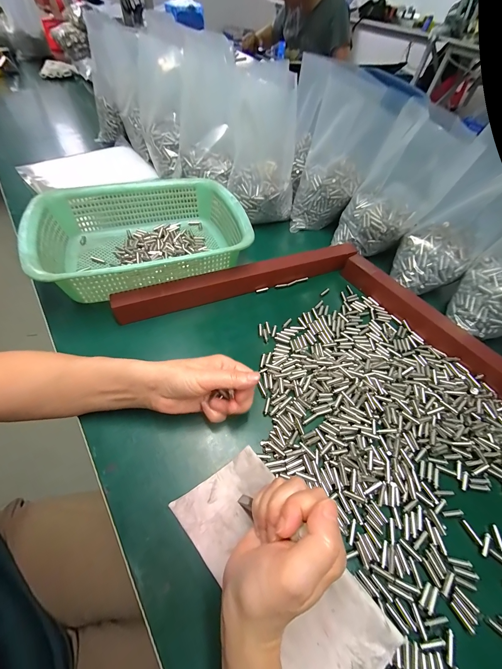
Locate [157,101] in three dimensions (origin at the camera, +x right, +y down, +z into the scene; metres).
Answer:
(-0.195, -0.488, 0.536)

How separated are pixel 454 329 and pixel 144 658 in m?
0.590

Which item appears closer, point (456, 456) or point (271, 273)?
point (456, 456)

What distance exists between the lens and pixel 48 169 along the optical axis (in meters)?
0.561

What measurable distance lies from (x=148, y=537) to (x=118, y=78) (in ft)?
2.814

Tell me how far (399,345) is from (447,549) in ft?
0.755

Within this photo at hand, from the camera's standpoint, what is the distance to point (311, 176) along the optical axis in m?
0.485

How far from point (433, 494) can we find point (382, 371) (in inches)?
5.49

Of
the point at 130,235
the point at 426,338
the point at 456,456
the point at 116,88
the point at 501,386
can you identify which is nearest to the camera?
the point at 456,456

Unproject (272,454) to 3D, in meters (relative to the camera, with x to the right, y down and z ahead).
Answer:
(0.023, 0.127, 0.274)

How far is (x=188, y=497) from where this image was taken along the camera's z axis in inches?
9.59

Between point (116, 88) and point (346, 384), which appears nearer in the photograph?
point (346, 384)

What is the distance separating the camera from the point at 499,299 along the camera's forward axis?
0.340 metres

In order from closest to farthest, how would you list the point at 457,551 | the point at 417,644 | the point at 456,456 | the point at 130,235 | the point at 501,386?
1. the point at 417,644
2. the point at 457,551
3. the point at 456,456
4. the point at 501,386
5. the point at 130,235

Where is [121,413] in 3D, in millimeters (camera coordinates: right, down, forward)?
(-144, 88, 284)

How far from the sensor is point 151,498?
0.800 feet

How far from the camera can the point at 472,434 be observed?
0.299 meters

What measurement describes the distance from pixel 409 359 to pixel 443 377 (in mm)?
44

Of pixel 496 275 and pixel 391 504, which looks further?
pixel 496 275

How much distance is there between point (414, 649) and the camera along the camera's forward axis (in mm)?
196

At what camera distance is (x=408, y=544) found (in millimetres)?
236

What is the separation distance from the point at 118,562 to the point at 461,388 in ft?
1.622

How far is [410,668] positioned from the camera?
0.626 ft
